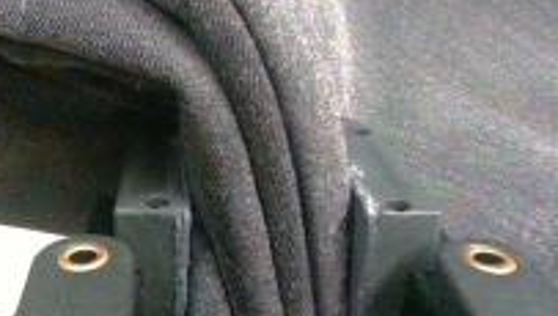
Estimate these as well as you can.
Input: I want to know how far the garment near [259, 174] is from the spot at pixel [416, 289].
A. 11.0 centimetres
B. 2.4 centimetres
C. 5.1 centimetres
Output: B
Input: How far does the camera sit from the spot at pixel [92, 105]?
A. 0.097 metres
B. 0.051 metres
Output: A
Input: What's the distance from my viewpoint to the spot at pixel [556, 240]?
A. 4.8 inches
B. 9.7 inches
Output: A
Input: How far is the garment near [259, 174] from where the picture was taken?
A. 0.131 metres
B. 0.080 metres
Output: B
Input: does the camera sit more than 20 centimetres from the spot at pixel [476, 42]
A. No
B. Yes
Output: A
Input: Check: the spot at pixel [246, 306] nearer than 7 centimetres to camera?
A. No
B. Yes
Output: A
